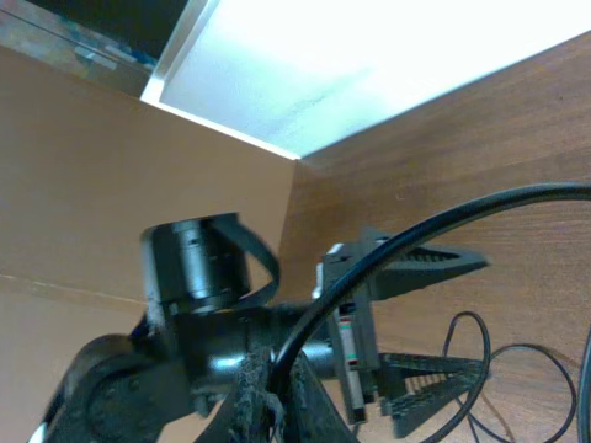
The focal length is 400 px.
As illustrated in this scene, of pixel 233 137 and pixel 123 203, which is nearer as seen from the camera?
pixel 123 203

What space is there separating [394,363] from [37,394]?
0.69 m

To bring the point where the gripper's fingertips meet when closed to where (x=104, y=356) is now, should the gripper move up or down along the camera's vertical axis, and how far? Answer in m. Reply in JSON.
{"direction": "down", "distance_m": 0.043}

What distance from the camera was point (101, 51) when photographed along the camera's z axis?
88.8 cm

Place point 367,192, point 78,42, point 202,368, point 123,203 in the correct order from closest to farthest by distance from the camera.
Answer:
point 202,368 → point 367,192 → point 123,203 → point 78,42

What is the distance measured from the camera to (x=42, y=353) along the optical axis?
70.2 centimetres

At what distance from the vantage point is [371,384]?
0.865 ft

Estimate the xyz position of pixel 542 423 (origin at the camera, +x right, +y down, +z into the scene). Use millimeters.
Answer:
(244, 200, 398)

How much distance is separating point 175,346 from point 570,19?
0.55 m

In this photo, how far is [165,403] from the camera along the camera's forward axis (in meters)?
0.23

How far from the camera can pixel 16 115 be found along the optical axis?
0.72m

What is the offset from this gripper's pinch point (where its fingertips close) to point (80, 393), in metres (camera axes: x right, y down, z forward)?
(-0.111, 0.057, 0.113)

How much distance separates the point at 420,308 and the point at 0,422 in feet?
2.36

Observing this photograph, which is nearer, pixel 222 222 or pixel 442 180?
pixel 222 222

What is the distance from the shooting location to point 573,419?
37.9 centimetres

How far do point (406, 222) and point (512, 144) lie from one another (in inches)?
7.26

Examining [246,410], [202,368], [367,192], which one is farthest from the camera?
[367,192]

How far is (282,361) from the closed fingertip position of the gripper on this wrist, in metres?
0.01

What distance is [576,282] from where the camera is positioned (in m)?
0.41

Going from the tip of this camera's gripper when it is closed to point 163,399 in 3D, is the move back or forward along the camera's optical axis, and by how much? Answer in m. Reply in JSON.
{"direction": "forward", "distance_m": 0.132}

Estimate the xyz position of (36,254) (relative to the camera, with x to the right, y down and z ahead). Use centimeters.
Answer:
(-47.5, 6.0, 71.4)

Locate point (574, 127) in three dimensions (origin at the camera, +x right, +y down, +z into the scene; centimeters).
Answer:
(31.3, -10.6, 45.4)

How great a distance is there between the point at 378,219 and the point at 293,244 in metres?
0.27

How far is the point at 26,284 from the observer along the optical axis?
2.303 ft

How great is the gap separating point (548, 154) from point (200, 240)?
0.42 meters

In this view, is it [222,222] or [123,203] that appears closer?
[222,222]

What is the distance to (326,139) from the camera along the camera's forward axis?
881 millimetres
